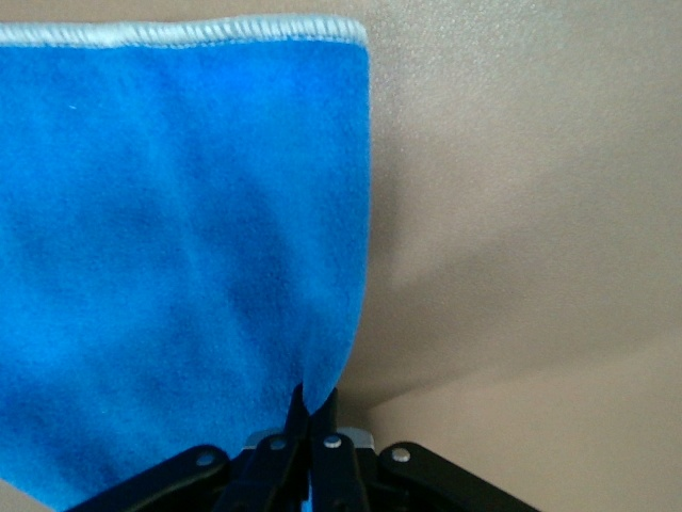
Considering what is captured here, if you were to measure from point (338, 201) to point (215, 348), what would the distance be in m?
0.07

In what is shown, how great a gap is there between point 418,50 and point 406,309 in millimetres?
88

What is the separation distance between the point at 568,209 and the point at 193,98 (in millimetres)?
131

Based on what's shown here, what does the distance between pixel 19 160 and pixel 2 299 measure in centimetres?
5.1

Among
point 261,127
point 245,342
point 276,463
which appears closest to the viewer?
point 276,463

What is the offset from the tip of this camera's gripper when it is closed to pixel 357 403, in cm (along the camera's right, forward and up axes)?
(1.7, 0.3, 0.1)

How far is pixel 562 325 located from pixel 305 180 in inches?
4.38

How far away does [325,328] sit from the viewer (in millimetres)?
144

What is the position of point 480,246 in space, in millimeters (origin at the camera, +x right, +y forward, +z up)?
(49, 148, 4)

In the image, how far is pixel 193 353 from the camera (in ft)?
0.51

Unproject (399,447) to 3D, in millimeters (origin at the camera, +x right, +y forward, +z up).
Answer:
(15, 111, -51)

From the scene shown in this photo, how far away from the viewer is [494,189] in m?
0.14

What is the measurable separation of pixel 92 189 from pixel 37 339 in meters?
0.06

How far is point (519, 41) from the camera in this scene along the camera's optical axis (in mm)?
128

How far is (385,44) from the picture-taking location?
0.420 ft

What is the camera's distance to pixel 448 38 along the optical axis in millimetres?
128

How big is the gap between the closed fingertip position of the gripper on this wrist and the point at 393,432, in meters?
0.04

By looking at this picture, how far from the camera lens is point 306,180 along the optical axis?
135 millimetres

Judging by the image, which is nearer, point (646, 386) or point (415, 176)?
point (415, 176)

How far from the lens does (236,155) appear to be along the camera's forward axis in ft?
0.44

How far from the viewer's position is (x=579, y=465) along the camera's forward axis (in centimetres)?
17.7

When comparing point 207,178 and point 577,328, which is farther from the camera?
point 577,328

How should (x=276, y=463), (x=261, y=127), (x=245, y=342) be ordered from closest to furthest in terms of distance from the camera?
1. (x=276, y=463)
2. (x=261, y=127)
3. (x=245, y=342)

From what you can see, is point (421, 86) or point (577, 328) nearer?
point (421, 86)

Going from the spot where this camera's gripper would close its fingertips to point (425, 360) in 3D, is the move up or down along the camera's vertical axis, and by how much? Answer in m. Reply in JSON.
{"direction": "up", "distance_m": 0.020}

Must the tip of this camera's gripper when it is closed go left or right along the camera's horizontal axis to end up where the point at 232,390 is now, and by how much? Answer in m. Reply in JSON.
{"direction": "left", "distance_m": 0.031}

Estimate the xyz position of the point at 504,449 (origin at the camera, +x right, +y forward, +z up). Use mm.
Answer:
(69, 175, -82)
